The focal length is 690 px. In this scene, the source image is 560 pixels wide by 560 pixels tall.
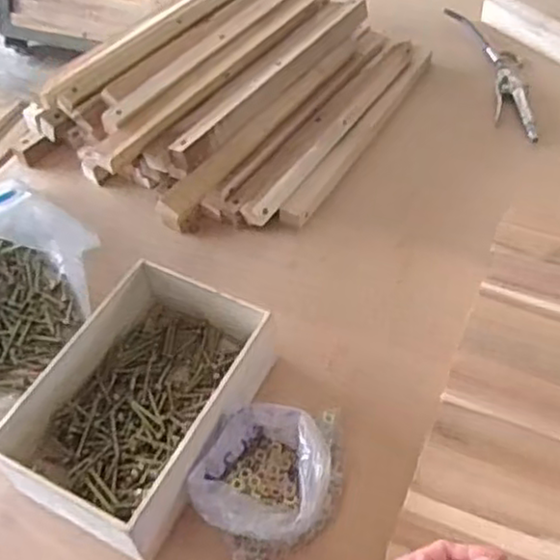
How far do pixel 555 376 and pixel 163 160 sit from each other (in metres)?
0.42

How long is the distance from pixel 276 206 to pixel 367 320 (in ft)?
0.52

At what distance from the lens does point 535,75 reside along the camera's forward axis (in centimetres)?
83.6

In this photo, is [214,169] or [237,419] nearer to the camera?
[237,419]

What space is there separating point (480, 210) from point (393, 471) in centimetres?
29.6

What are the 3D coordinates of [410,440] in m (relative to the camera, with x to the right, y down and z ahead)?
(0.103, 0.126, 0.557)

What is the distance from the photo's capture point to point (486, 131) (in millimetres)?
785

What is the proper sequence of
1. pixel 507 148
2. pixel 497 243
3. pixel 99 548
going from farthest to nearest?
pixel 507 148, pixel 497 243, pixel 99 548

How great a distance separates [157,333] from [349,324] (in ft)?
0.57

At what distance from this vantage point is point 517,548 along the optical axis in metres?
0.50

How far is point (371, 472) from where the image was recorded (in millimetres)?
549

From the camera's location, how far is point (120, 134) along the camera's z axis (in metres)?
0.69

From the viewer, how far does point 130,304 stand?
630 mm

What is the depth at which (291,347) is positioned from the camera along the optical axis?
2.078 ft

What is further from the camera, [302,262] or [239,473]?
[302,262]

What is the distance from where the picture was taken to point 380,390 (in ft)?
1.95

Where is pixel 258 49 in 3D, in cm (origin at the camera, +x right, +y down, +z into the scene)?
(-2.5, -26.3, 77.5)

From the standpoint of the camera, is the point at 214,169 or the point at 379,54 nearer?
the point at 214,169

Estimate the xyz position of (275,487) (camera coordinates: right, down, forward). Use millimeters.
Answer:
(-2, 159, 560)

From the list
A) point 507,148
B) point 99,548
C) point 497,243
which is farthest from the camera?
point 507,148

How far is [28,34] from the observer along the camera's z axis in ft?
7.89

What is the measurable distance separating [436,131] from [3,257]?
48.6 cm

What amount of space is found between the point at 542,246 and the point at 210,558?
1.329 ft
